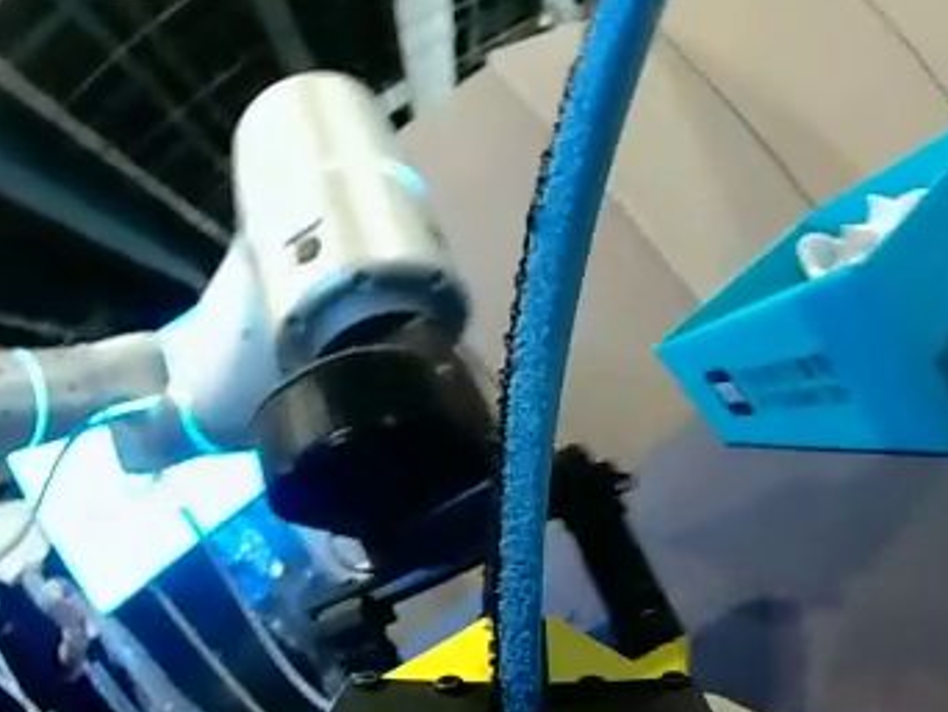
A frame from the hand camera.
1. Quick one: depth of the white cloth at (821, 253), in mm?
577 millimetres
